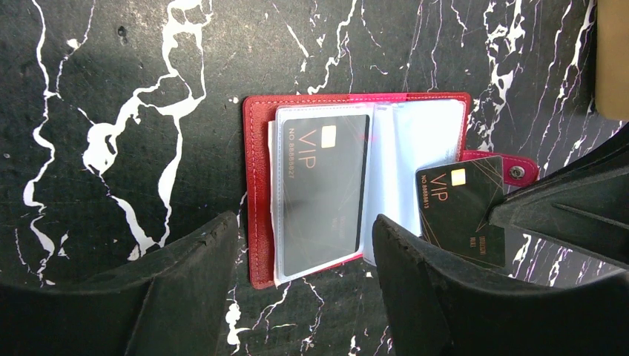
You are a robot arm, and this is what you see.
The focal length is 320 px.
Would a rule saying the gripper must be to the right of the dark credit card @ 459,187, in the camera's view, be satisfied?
no

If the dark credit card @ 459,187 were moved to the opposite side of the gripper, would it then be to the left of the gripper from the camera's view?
yes

